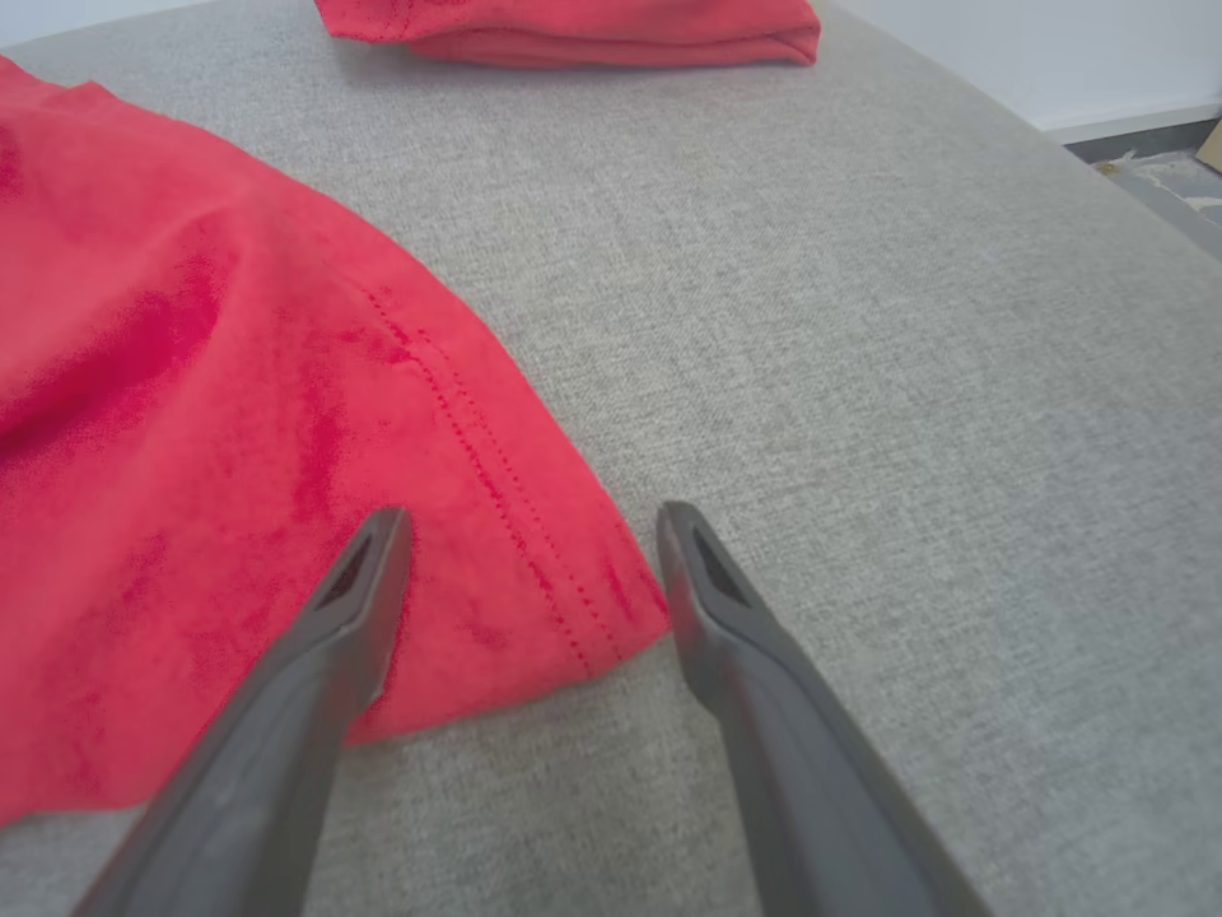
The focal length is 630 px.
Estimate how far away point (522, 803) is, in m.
0.095
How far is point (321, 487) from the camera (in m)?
0.124
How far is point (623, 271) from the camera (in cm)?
15.0
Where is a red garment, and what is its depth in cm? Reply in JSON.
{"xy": [511, 33], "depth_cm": 18.9}
